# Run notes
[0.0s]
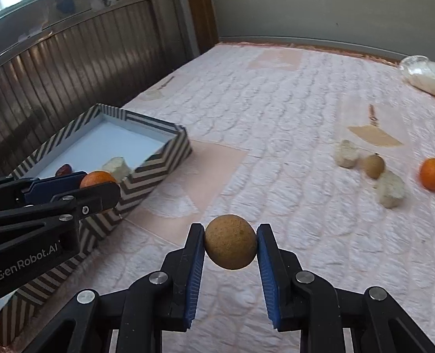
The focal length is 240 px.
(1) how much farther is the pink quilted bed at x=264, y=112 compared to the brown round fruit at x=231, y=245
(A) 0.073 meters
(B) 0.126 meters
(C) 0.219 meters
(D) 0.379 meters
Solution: C
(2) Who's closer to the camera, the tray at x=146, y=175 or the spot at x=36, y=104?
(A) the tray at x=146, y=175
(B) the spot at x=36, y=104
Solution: A
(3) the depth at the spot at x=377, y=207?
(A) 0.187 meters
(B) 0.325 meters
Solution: A
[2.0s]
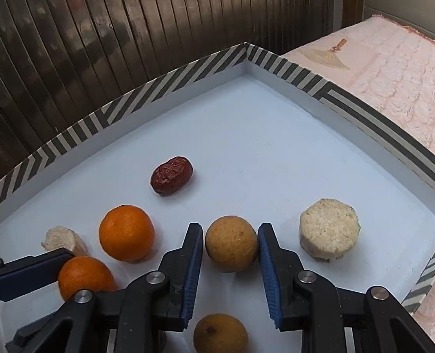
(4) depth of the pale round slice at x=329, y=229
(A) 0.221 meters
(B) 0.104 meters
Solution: B
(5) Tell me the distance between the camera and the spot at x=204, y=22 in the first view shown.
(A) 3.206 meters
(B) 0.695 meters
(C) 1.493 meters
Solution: B
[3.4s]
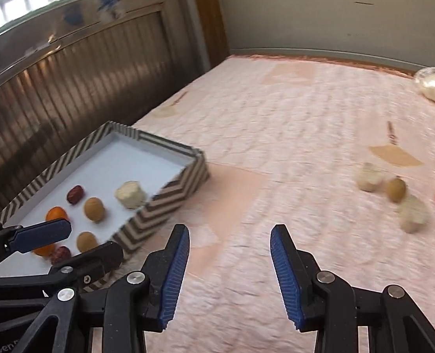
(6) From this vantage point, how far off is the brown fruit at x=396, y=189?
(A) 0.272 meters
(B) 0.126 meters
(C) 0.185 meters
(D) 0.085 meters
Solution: C
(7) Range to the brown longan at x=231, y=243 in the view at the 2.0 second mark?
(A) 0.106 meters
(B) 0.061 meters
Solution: A
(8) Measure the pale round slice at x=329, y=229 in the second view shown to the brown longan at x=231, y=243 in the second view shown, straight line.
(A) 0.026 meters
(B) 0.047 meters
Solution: B
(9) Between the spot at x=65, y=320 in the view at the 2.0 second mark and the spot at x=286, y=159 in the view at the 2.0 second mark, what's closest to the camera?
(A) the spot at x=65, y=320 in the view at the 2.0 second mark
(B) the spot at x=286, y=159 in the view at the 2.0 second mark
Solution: A
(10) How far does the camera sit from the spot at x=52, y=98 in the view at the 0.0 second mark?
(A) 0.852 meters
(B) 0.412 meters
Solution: B
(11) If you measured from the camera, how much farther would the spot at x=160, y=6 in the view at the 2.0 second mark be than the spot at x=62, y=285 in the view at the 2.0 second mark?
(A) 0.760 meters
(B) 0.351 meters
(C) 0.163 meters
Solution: C
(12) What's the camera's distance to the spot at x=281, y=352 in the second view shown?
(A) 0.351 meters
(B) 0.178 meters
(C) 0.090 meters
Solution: C
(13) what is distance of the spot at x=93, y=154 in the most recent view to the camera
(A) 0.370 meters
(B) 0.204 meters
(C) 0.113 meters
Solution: A
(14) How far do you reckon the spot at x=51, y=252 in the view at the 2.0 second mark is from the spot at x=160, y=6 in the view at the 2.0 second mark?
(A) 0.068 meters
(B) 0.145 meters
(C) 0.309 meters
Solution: C
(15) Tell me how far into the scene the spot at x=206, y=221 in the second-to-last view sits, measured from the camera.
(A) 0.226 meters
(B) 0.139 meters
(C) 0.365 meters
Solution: B
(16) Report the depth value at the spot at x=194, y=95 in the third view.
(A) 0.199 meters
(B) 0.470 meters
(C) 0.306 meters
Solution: B
